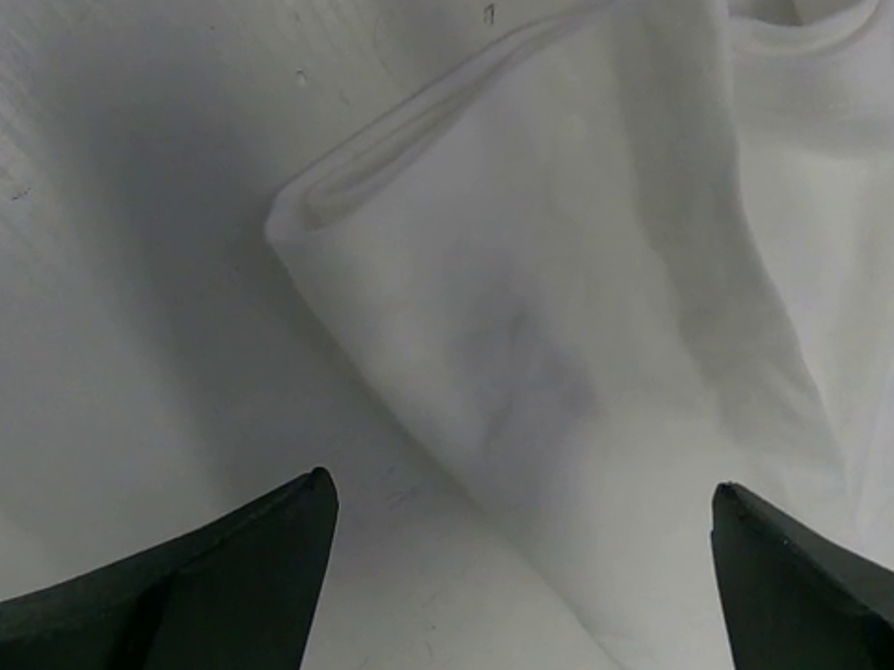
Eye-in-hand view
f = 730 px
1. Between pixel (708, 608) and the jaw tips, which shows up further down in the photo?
In the photo, pixel (708, 608) appears further down.
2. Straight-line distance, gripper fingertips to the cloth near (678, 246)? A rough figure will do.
The cloth near (678, 246) is 0.08 meters away.
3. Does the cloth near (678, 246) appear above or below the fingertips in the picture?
The cloth near (678, 246) appears above the fingertips in the picture.
